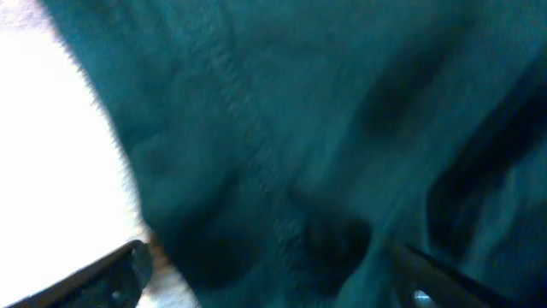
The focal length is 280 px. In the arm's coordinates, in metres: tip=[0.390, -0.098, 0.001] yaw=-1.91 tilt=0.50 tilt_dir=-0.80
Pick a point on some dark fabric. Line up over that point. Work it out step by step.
Dark fabric: pixel (325, 127)
Where the gripper would land: (264, 246)
Gap right in the image: about 0.025 m
Gap up in the image: about 0.045 m
Image right, in the arm's axes = (cos(yaw), sin(yaw)) = (cos(-1.91), sin(-1.91)) = (-0.333, -0.943)
Image up, in the arm's axes = (-sin(yaw), cos(yaw)) = (0.943, -0.333)
Move = gap right * image right + gap up * image up = 0.025 * (-0.333, -0.943) + 0.045 * (0.943, -0.333) = (0.034, -0.039) m
Goal = tip + move = (0.390, -0.098) + (0.034, -0.039) = (0.424, -0.137) m
Length of the move = sqrt(0.034^2 + (-0.039)^2) = 0.052 m
Lined up before the move (within 0.02 m)? 0.052 >= 0.02, so no
